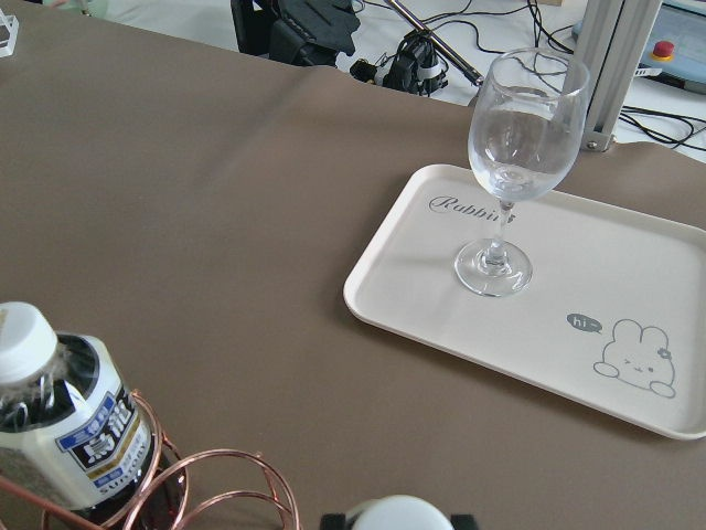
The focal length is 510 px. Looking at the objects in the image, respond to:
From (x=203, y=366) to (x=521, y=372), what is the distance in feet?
0.848

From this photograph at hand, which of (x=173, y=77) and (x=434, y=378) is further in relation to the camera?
(x=173, y=77)

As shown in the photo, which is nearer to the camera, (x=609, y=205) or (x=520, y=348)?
(x=520, y=348)

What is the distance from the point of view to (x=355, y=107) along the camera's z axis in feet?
2.171

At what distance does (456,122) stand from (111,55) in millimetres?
555

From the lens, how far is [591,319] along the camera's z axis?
43.2 centimetres

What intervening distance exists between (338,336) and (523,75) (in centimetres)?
24.7

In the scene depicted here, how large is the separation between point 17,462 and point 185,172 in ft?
1.355

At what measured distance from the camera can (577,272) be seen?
466 mm

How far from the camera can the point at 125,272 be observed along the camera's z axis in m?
0.501

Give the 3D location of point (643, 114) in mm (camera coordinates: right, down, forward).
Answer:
(450, -232, 792)

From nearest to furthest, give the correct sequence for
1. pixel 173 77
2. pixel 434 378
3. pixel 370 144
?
pixel 434 378 → pixel 370 144 → pixel 173 77

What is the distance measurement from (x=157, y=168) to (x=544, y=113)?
17.88 inches

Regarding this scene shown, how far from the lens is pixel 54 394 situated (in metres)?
0.229

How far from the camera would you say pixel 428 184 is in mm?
554

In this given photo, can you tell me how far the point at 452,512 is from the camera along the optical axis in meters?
0.342

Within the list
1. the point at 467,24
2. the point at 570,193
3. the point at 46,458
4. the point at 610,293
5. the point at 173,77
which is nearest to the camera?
the point at 46,458

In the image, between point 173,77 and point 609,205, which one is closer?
point 609,205

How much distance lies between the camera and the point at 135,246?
52.3 cm

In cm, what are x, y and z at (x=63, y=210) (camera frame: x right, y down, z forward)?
(-32.3, -5.9, 56.5)

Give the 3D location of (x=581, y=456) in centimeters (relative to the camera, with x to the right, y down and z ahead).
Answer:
(16.1, 13.7, 36.1)

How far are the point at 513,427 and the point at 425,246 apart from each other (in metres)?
0.189

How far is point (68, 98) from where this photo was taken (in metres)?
0.722
